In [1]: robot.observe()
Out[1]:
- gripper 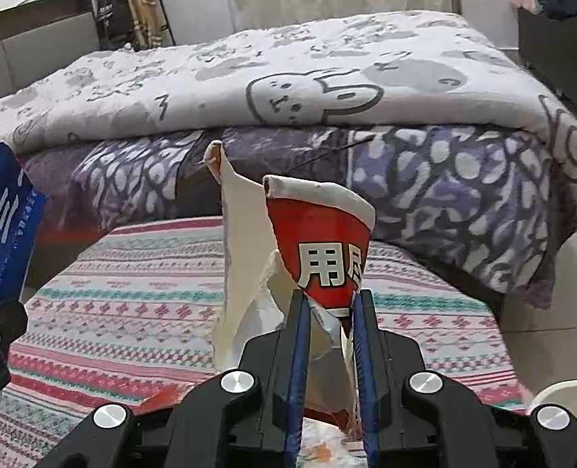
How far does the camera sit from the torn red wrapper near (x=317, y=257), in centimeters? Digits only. 11.6
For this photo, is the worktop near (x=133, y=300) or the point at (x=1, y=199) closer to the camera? point at (x=1, y=199)
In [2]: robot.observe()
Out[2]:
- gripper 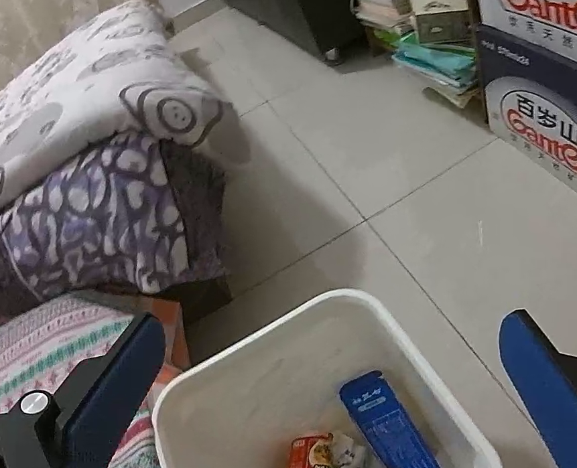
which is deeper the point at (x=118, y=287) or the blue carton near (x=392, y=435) point at (x=118, y=287)
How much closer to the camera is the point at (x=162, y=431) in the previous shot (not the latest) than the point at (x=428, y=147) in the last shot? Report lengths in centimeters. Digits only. 71.9
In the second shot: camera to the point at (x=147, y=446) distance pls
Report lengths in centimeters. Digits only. 30.4
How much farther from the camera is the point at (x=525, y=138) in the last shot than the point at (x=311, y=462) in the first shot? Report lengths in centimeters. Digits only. 38.9
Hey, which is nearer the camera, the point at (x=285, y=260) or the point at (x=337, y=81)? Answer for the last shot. point at (x=285, y=260)
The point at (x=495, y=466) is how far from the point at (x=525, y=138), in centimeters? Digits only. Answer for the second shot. 62.1
